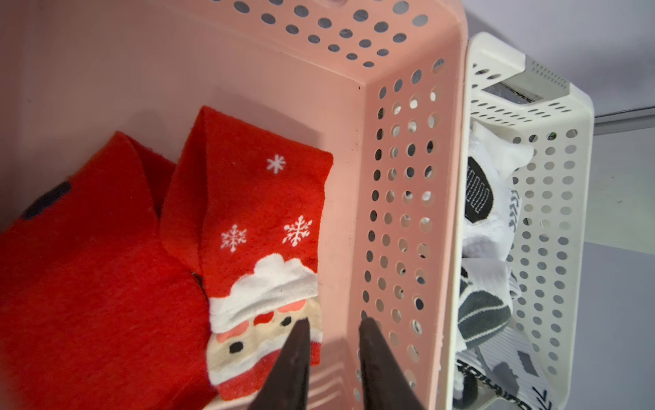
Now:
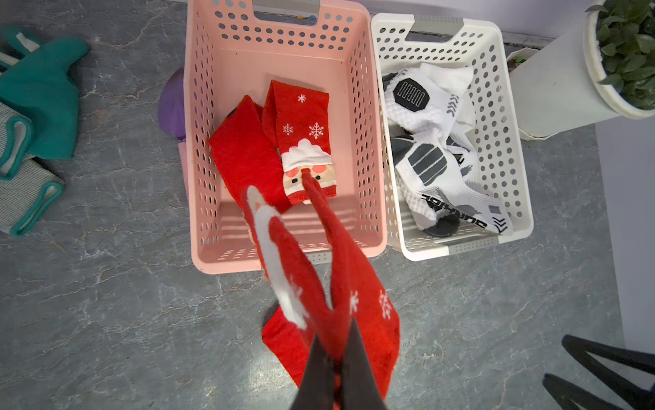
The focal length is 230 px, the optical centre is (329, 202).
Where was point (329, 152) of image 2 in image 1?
[314, 266]
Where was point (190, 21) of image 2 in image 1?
out of view
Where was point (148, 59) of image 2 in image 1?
out of view
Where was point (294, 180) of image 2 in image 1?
[234, 348]
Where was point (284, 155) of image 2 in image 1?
[217, 300]
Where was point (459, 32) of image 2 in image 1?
[552, 101]
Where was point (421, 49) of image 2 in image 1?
[487, 105]
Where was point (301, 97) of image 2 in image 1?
[275, 162]
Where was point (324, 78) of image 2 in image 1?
[324, 112]
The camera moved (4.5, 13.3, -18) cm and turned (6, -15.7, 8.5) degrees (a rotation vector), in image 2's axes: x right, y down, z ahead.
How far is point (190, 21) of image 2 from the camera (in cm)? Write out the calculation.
Match in image 1: out of view, so can't triangulate
Depth ≈ 24.4 cm
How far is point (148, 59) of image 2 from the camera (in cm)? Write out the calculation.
Match in image 1: out of view, so can't triangulate
Depth ≈ 30.8 cm
